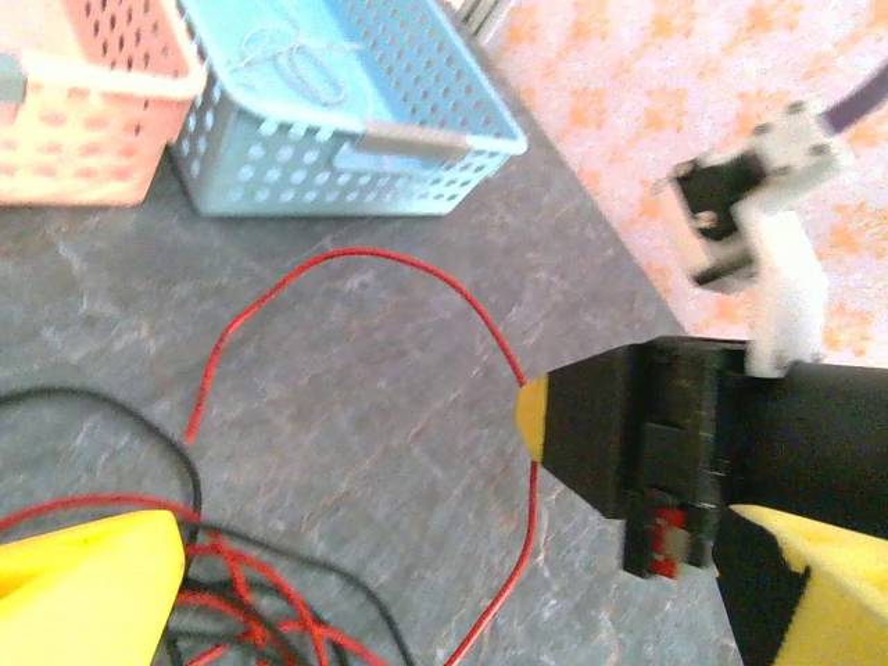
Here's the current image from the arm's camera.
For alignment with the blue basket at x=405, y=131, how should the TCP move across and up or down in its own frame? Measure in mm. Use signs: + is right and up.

[-21, 44]

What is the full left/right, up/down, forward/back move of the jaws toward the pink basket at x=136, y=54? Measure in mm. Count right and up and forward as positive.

[-150, 80, 222]

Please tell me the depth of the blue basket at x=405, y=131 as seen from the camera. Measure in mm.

285

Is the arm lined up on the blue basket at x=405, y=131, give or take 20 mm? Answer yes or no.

no

